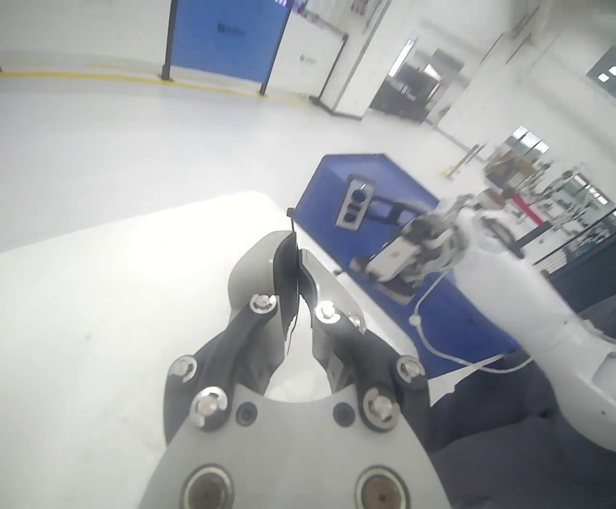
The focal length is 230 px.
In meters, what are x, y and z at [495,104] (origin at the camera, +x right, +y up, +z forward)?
(4.543, 3.451, 4.929)

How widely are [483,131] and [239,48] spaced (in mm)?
5809

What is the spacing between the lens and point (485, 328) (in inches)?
19.00

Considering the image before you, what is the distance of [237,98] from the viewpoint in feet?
9.38

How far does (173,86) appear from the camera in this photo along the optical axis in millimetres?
2363

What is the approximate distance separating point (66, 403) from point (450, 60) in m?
7.50

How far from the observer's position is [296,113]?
11.181 feet

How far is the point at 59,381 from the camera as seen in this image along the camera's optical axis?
0.819 ft

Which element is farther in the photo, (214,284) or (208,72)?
(208,72)

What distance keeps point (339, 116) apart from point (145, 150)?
12.134 feet

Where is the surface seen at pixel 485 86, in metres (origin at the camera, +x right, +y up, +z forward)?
(4.295, 3.858, 4.909)

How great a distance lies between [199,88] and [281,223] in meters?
2.93

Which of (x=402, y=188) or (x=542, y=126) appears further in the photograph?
(x=542, y=126)

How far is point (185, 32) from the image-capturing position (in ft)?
7.16

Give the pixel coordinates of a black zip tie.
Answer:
(291,224)

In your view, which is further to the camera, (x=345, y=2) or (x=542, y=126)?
(x=542, y=126)

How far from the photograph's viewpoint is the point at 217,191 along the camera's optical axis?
5.306 feet

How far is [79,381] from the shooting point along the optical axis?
258mm
